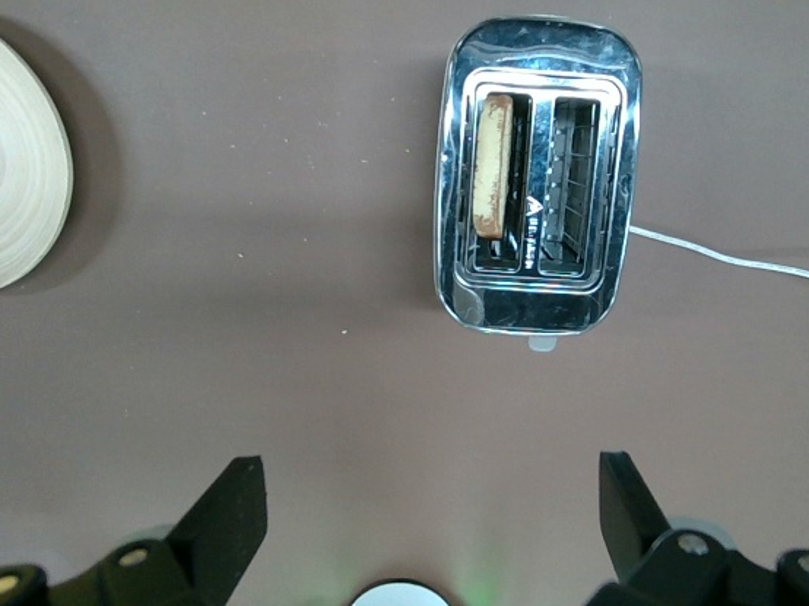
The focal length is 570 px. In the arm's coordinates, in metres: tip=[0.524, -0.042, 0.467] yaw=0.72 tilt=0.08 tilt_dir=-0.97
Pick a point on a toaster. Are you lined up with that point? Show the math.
Toaster: pixel (541, 102)
Where the gripper would land: (456, 265)
Error right in the image ≈ 0.064 m
Error up in the image ≈ 0.121 m
Image right, in the arm's axes = (cos(yaw), sin(yaw)) = (cos(0.72), sin(0.72)) = (0.752, 0.659)
Image up, in the arm's axes = (-sin(yaw), cos(yaw)) = (-0.659, 0.752)
Move = error right × image right + error up × image up = 0.064 × (0.752, 0.659) + 0.121 × (-0.659, 0.752) = (-0.032, 0.133) m
New position = tip + move = (0.524, -0.042) + (-0.032, 0.133) = (0.492, 0.091) m
Distance to move = √((-0.032)² + 0.133²) = 0.137 m
Lined up (within 0.02 m)? 0.137 ≥ 0.02, so no
